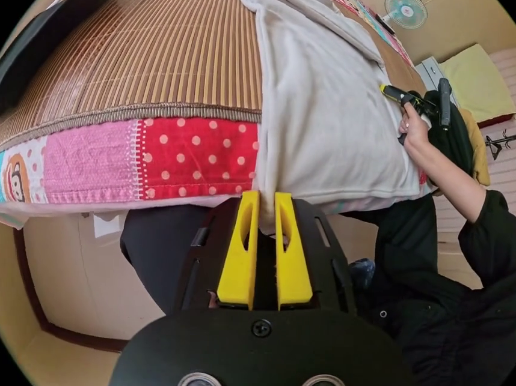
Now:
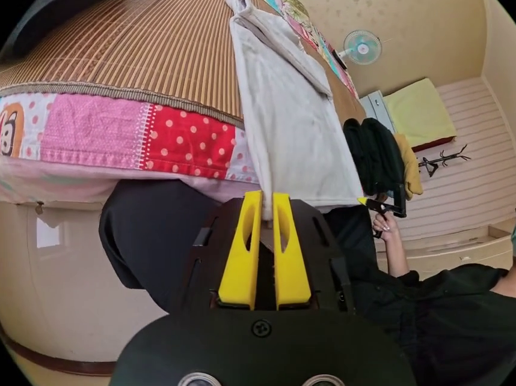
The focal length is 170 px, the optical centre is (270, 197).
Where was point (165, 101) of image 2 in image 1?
[155, 112]
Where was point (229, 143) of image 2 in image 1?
[250, 147]
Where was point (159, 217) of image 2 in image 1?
[171, 250]
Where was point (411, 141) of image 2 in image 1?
[476, 117]
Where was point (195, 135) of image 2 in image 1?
[200, 147]
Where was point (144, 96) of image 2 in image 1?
[129, 113]
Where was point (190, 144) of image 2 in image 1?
[196, 159]
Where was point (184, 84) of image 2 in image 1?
[180, 83]
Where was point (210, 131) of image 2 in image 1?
[221, 137]
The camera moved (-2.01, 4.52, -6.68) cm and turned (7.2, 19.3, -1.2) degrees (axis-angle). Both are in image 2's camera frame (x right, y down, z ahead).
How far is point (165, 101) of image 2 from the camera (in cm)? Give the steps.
Same point in image 1: (155, 112)
Lens distortion: too large to triangulate
Depth by eye ~ 16.3 cm
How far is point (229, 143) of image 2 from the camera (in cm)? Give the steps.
Same point in image 1: (250, 147)
Lens distortion: small
With the camera's turn undone = (250, 147) rotated by (-7.2, -19.3, 1.2) degrees = (190, 165)
Parallax in x = 190 - 229 = -39 px
Pixels from centre = 190 - 270 = -80 px
Depth = (focal length * move right - pixels from centre * move ahead) / parallax = (170 * (-2.01) - (-80) * (-6.68)) / (-39) = (-341.7 - 534.4) / (-39) = -876.1 / (-39) = 22.5 cm
